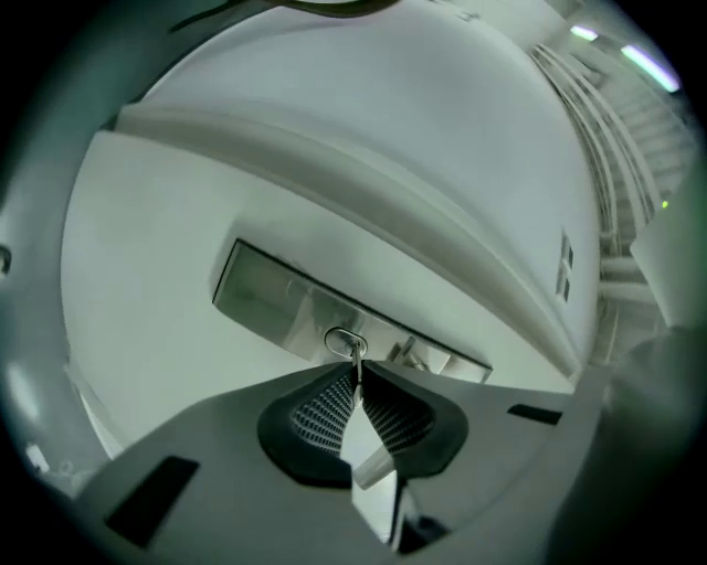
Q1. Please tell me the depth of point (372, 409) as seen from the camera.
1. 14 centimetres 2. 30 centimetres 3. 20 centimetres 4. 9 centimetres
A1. 4. 9 centimetres

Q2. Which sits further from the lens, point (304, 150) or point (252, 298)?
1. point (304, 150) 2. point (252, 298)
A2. 1. point (304, 150)

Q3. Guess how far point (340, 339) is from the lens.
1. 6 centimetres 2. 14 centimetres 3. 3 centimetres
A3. 2. 14 centimetres

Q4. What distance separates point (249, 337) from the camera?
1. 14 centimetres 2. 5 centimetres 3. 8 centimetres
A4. 1. 14 centimetres

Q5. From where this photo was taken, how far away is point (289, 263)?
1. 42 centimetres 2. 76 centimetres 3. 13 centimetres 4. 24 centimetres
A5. 3. 13 centimetres

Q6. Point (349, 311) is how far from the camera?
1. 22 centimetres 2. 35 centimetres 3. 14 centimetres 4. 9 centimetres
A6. 3. 14 centimetres

